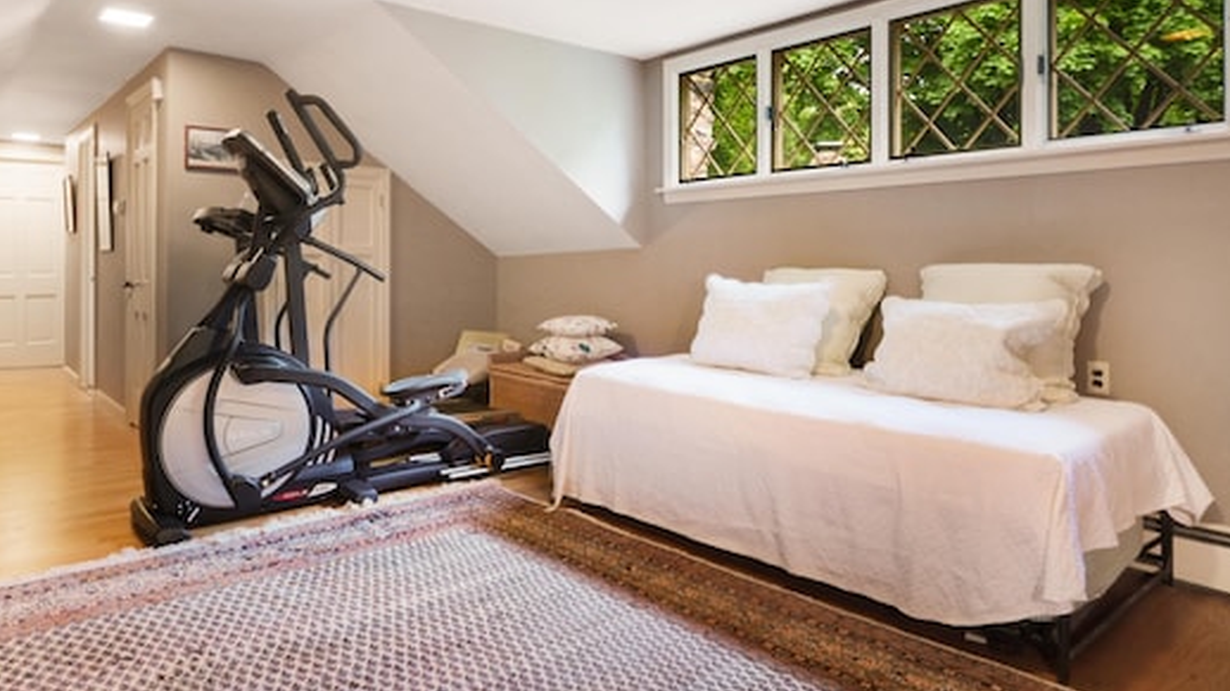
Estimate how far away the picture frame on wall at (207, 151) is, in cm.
452.0
